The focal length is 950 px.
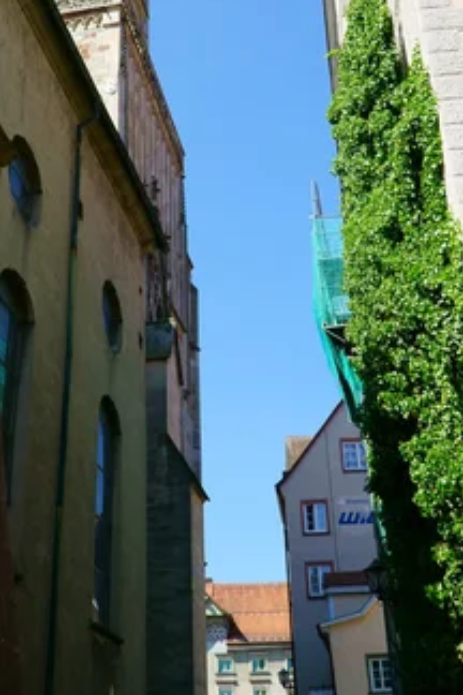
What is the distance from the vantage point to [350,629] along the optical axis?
28632 mm

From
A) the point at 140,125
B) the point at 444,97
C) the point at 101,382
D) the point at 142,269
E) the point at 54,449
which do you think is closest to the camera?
the point at 444,97

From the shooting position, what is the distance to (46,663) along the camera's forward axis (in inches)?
424

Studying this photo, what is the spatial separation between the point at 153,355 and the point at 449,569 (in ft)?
37.1

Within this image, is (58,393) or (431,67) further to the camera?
(58,393)

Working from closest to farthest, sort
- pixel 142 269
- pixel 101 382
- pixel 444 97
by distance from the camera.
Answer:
1. pixel 444 97
2. pixel 101 382
3. pixel 142 269

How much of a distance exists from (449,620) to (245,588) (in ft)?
200

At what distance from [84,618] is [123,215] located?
7.63m

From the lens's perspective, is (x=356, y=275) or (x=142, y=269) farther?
(x=142, y=269)

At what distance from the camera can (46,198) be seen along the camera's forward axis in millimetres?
12635

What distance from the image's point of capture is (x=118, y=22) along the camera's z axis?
90.8 ft

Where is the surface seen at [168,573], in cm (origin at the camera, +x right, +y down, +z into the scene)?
(-122, 432, 1863)

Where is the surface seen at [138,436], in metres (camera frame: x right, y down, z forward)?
(-1.60, 1.51, 16.40)

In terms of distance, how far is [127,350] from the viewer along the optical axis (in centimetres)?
1623

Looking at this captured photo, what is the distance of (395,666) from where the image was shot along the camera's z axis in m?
16.2

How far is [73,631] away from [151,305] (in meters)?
14.7

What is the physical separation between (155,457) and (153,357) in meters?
2.05

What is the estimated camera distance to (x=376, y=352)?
33.5 feet

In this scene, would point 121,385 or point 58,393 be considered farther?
point 121,385

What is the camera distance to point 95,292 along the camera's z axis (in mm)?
14594

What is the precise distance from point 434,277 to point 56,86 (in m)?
7.15

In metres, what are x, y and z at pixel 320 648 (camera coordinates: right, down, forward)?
(3.19, 10.82, 35.42)

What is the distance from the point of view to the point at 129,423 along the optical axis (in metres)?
15.9
